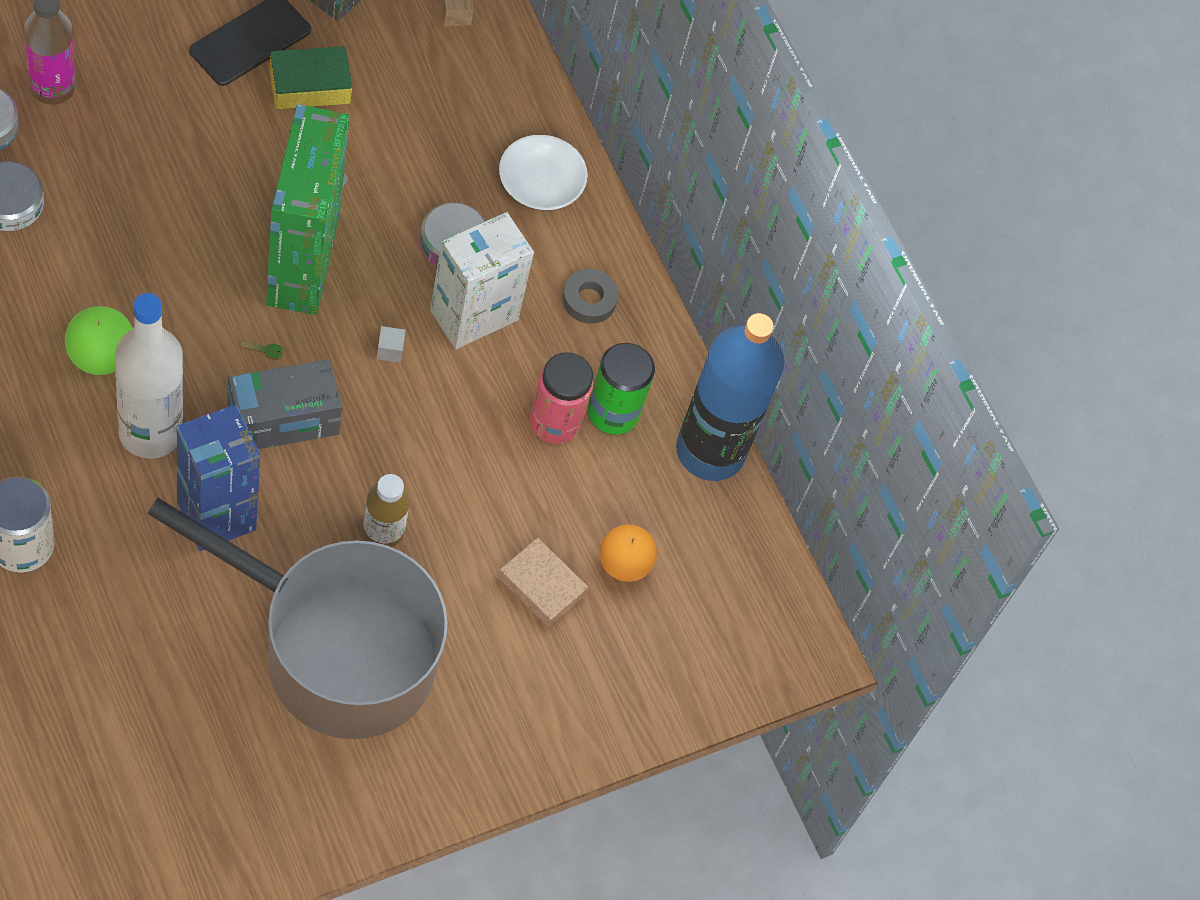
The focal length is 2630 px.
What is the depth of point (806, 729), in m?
3.712
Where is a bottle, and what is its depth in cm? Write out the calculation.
Position in the image: (50, 53)
Opposite edges: (26, 54), (73, 50)
Size in the image = √((73 - 26)² + (54 - 50)²) = 47 px
Physical size ≈ 5.7 cm
Distance = focal length × physical size / size in the image = 2630 × 5.7 / 47 = 319.0 cm
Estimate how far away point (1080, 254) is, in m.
4.374
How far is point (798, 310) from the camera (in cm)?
326.5
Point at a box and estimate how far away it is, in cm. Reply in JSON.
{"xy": [481, 280], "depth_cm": 312.3}
